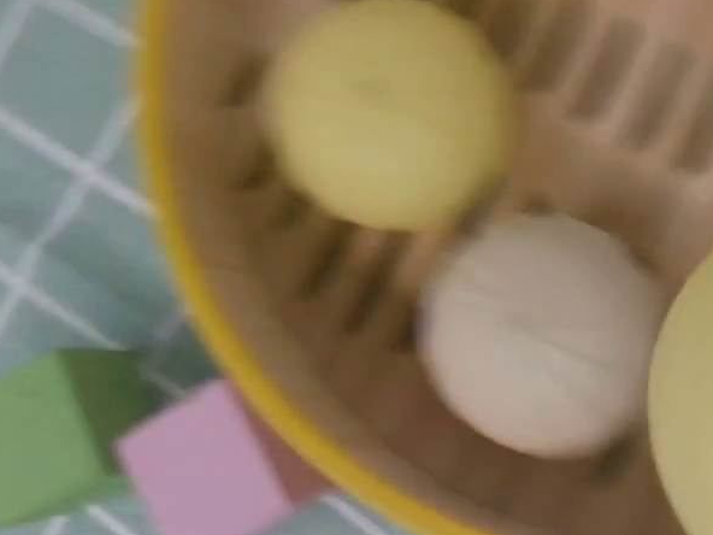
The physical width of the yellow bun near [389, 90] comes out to 54 millimeters.
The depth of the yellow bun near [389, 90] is 239 millimeters.
